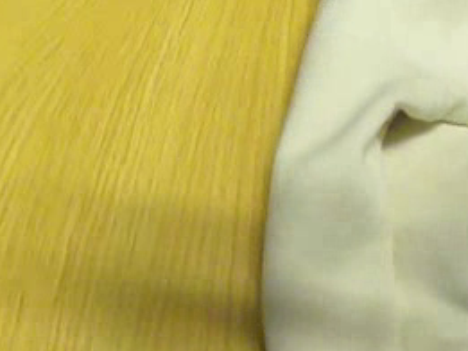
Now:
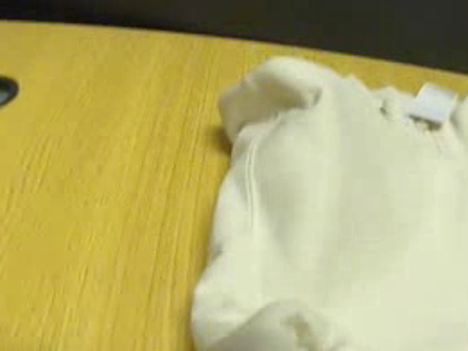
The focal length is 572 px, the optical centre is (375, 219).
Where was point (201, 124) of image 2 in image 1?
out of view
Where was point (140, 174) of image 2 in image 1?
out of view
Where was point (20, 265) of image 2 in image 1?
[113, 3]
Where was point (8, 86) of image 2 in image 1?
out of view
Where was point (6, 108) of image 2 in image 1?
out of view
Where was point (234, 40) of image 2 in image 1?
out of view
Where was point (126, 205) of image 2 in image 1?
out of view
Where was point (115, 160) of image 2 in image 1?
out of view
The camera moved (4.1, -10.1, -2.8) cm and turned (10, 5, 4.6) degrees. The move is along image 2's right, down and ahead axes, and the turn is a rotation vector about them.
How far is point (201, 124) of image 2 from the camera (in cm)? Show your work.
In image 1: out of view, so can't triangulate
Depth by eye ≈ 43.0 cm
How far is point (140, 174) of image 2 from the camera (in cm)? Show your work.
In image 1: out of view, so can't triangulate
Depth by eye ≈ 37.2 cm
